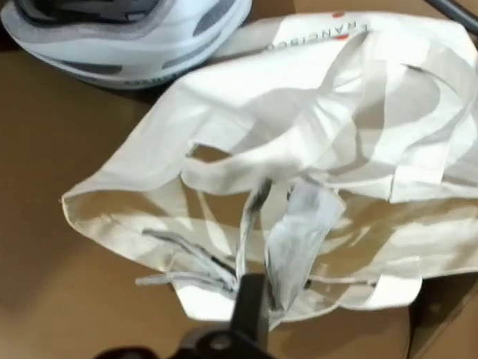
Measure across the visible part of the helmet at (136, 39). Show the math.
Actual span ~ 20.2 cm
Edge pixels: (14, 39), (225, 39)
Span in pixels = 225 - 14 = 211 px
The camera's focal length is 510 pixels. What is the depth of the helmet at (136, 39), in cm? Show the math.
Depth = focal length * actual span / span in pixels = 510 * 20.2 / 211 = 48.8 cm
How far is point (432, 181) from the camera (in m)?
0.35
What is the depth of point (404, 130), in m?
0.47
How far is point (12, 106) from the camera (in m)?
0.51
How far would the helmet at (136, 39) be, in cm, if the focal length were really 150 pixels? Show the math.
Depth = focal length * actual span / span in pixels = 150 * 20.2 / 211 = 14.4 cm
